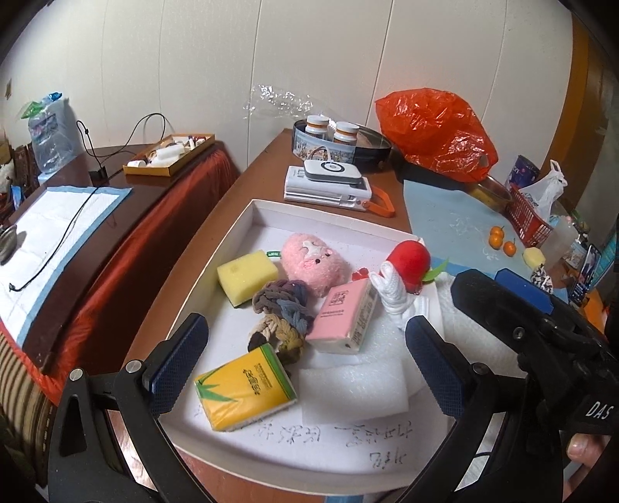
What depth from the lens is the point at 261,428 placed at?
0.161m

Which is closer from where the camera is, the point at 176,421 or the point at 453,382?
the point at 453,382

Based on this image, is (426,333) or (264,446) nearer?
(426,333)

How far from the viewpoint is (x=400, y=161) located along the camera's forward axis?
0.525 meters

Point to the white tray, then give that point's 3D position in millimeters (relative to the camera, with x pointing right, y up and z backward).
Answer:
(248,217), at (-81, 49, -319)

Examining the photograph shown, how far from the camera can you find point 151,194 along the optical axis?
0.497 m

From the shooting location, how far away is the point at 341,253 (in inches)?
12.84

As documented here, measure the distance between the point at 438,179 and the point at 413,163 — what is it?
7.5cm

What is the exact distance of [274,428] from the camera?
0.162 meters

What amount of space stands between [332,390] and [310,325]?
0.069 m

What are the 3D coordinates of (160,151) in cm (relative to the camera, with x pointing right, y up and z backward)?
(-45.7, 31.5, -59.3)

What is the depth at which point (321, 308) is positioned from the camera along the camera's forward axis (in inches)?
9.45

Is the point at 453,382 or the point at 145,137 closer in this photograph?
the point at 453,382

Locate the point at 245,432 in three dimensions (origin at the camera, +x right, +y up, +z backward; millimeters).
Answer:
(-52, -153, -155)

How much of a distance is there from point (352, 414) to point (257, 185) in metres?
0.390

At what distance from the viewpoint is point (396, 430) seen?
0.166m

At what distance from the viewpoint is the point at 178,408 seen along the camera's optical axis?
15.7 centimetres

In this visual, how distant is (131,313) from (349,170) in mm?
511
